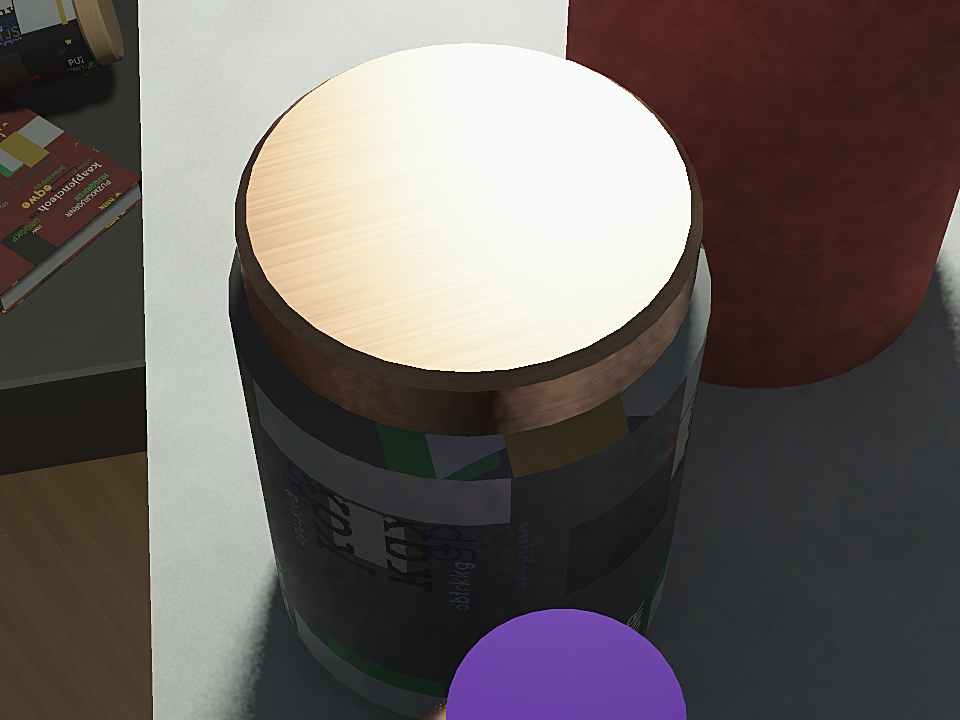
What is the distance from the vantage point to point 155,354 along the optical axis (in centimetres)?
37.8

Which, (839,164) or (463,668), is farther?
(839,164)

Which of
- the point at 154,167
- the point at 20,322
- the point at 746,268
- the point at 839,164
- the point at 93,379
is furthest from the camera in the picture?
the point at 20,322

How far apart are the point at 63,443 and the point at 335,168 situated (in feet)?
2.272

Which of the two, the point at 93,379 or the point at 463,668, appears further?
the point at 93,379

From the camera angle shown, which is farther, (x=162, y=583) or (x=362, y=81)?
(x=162, y=583)

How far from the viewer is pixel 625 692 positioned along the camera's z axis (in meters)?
0.212

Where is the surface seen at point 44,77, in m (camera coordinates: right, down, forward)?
(-0.268, -0.174, 1.042)

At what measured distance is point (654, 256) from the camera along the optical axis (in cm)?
25.0

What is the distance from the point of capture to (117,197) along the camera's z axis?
1029 millimetres

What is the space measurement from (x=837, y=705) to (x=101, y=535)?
2.106ft

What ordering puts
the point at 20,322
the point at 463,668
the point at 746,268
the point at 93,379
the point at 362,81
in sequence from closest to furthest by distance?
the point at 463,668 < the point at 362,81 < the point at 746,268 < the point at 93,379 < the point at 20,322

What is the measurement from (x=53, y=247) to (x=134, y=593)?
0.769 ft

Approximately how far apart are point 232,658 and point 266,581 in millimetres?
18

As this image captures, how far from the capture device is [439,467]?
25.0cm

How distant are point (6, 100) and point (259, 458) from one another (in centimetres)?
85.4

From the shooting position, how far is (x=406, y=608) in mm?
284

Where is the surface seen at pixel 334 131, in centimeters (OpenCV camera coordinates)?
(-2.3, -3.6, 26.6)

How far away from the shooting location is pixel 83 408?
0.899m

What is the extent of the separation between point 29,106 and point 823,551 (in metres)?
0.862

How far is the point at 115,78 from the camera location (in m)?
1.117

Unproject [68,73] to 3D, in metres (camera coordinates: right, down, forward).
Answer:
(-0.254, -0.177, 1.045)

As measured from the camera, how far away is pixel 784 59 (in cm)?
29.6
